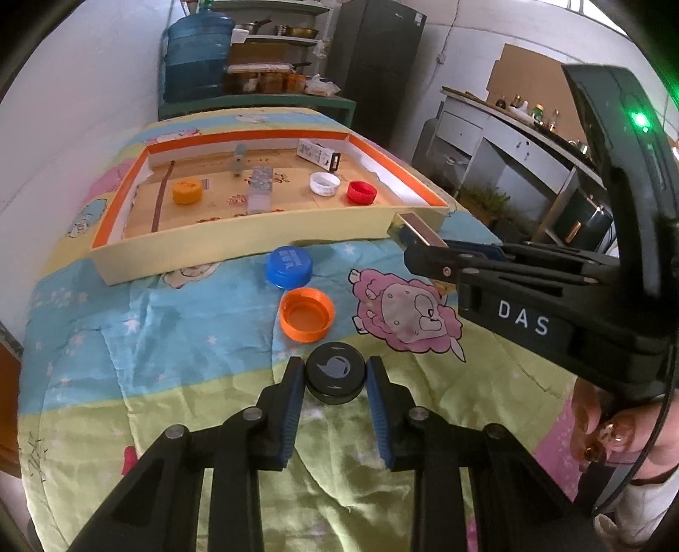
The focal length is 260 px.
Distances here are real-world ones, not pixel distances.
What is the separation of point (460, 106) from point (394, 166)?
1270 millimetres

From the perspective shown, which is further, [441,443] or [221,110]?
[221,110]

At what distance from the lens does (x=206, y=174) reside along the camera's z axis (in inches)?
9.07

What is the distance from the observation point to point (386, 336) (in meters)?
0.153

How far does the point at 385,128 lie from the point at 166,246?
239.6 cm

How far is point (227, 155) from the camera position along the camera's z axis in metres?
0.284

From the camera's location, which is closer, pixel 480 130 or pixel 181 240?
pixel 181 240

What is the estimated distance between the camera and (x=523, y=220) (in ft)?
3.598

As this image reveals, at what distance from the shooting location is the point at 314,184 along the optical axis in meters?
0.238

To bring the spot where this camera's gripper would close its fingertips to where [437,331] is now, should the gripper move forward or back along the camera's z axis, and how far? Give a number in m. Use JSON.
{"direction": "forward", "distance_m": 0.033}

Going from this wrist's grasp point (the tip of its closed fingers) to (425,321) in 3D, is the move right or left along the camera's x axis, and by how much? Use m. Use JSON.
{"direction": "right", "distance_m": 0.060}

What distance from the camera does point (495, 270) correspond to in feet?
0.309

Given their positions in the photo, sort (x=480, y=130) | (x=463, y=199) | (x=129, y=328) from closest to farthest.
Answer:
(x=129, y=328), (x=480, y=130), (x=463, y=199)

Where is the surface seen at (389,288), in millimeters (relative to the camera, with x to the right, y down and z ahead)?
(37, -5, 180)

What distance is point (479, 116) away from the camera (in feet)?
3.065

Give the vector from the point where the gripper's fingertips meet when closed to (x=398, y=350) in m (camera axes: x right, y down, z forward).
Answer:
(0.037, -0.003, 0.018)

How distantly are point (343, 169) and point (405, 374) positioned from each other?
0.264m

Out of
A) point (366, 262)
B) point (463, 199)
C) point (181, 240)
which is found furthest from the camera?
point (463, 199)

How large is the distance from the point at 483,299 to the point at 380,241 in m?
0.139

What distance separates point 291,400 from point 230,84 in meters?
1.143

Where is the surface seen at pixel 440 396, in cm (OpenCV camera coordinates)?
(5.9, 5.7, 13.3)

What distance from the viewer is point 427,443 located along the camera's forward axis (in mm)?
63

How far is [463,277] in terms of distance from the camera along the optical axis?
0.285 ft

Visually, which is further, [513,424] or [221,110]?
[221,110]

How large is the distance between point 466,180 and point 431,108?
3.514 ft

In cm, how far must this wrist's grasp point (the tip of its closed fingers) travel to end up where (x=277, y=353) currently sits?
3.1

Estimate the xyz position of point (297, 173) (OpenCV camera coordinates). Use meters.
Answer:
(-0.044, -0.137, 0.265)
